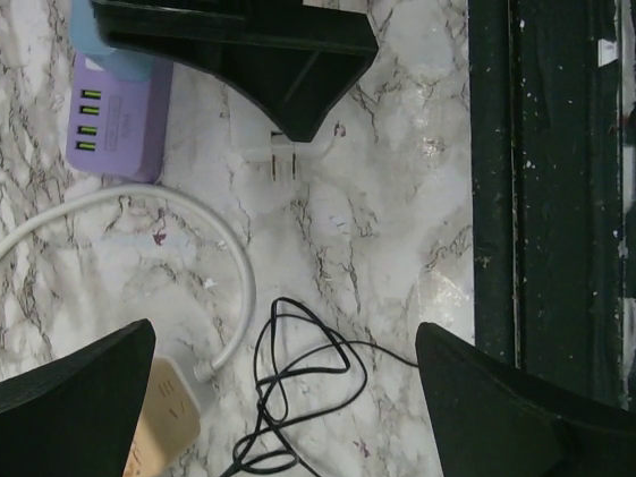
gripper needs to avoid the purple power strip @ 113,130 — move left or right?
right
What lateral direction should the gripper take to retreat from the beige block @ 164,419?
right
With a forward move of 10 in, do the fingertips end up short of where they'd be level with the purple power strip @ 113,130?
no
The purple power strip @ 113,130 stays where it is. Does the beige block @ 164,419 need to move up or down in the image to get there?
up
